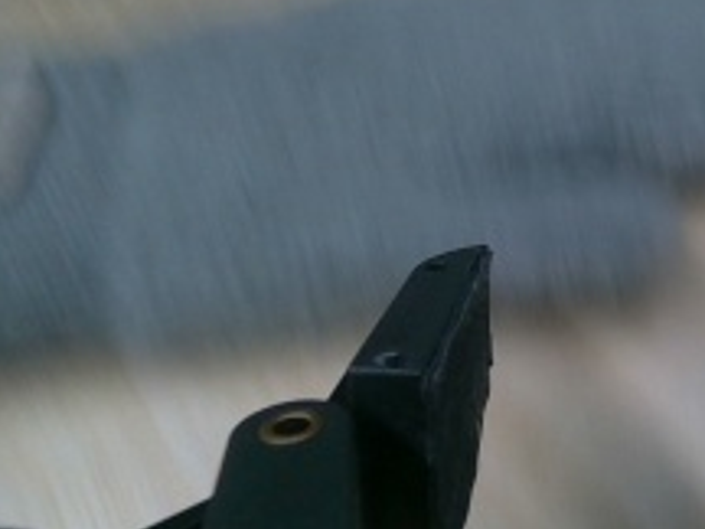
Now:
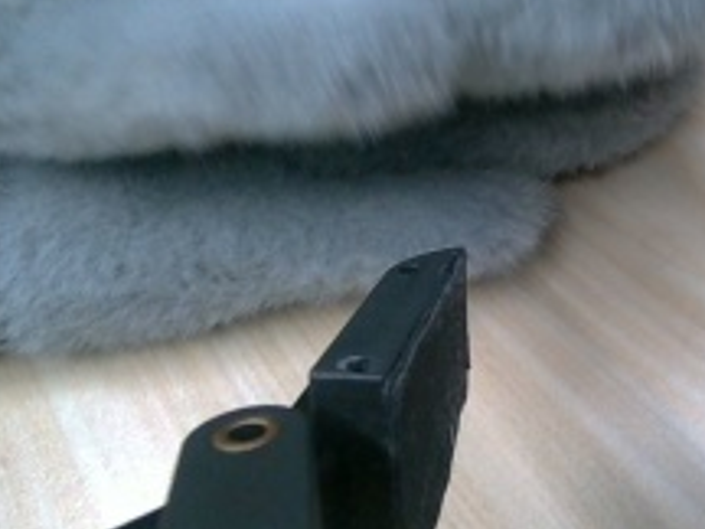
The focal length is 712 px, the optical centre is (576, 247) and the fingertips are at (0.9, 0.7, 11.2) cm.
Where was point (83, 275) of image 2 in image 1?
[198, 267]
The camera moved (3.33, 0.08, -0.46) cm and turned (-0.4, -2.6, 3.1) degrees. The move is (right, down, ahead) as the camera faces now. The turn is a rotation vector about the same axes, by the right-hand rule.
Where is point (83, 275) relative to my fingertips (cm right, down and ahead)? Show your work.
In image 1: (198, 267)
Lens distortion: small
Without the rotation = (198, 267) rotated by (0.4, 2.6, -3.1) degrees = (240, 281)
Disparity in x = 240 - 83 = 157 px
Pixels from centre = 240 - 576 = -336 px
Depth = (focal length * move right - pixels from centre * move ahead) / disparity = (712 * 3.33 - (-336) * (-0.46)) / 157 = (2370.96 - 154.56) / 157 = 2216.4 / 157 = 14.1 cm
Right of the camera = (x - centre x) * depth / focal length = (83 - 576) * 14.1 / 712 = -9.8 cm
Down from the camera = (y - centre y) * depth / focal length = (275 - 247) * 14.1 / 712 = 0.6 cm
Offset = (right, down, depth) - fingertips = (-9.8, 0.6, 14.1) - (0.9, 0.7, 11.2) = (-10.7, -0.1, 2.9) cm
Between the fingers? no
